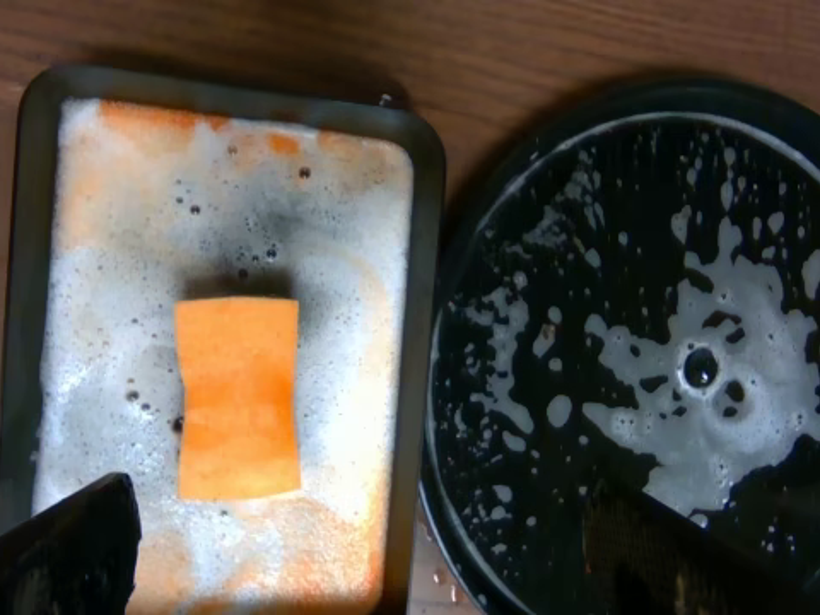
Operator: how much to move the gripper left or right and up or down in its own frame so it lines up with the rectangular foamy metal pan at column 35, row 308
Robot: Shift 0.148 meters to the left and 0.038 meters down.
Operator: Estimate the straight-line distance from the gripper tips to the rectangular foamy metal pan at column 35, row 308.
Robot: The gap is 0.217 meters.
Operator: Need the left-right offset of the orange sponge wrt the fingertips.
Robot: Best guess: 0.056 meters to the left.
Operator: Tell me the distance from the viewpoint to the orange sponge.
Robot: It's about 0.253 meters away.
